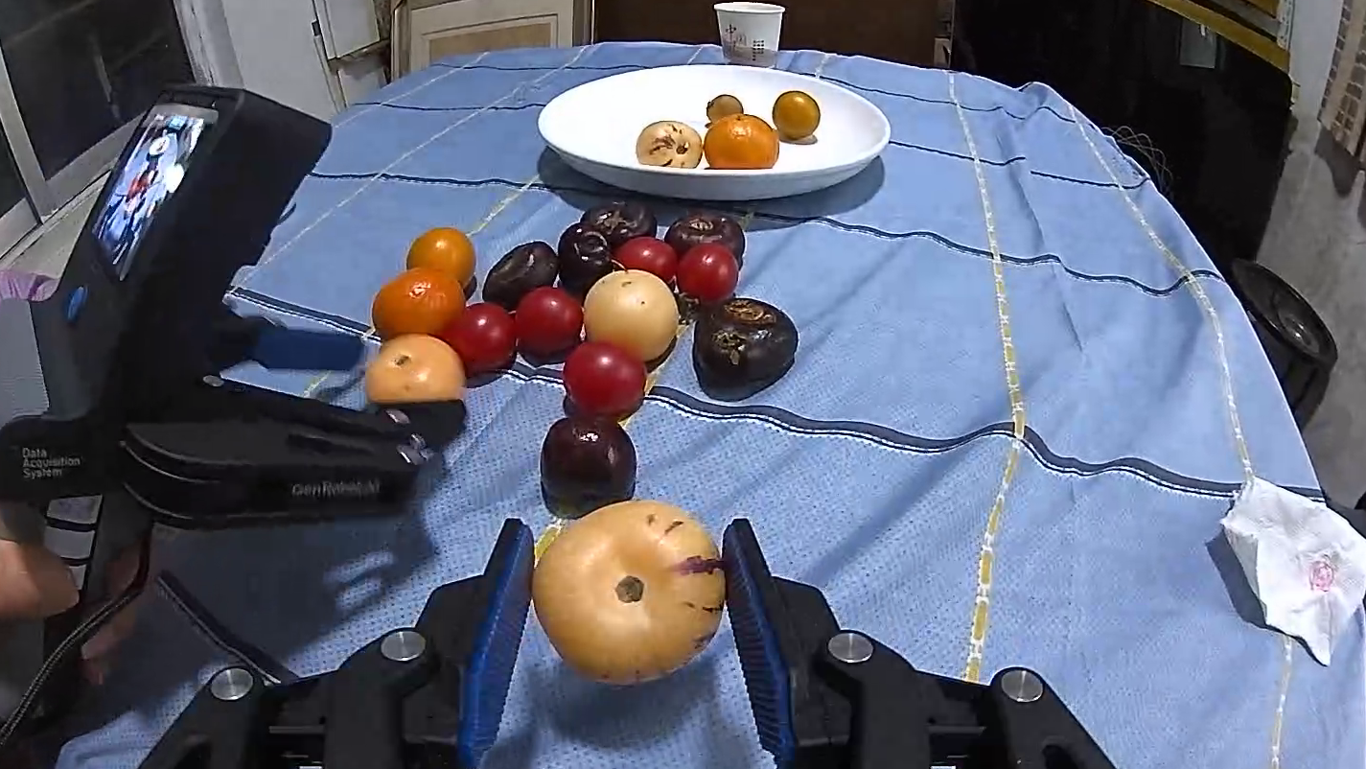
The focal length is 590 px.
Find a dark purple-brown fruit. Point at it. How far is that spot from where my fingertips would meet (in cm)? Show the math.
Where the fingertips would meet: at (634, 548), depth ≈ 12.9 cm
Dark purple-brown fruit: at (586, 453), depth ≈ 19.3 cm
Ahead = object depth − fingertip depth = 19.3 − 12.9 = 6.4 cm
Right of the fingertips ≈ -1.5 cm
Down from the fingertips ≈ -1.5 cm
Straight-line distance = √(ahead² + right² + down²) = √(6.4² + (-1.5)² + (-1.5)²) = 6.7 cm
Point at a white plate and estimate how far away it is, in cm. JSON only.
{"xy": [590, 124], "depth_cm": 43.2}
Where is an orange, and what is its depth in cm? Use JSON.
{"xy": [740, 141], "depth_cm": 33.0}
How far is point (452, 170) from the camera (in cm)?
43.2
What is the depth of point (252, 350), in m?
0.198
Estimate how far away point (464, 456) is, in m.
0.221
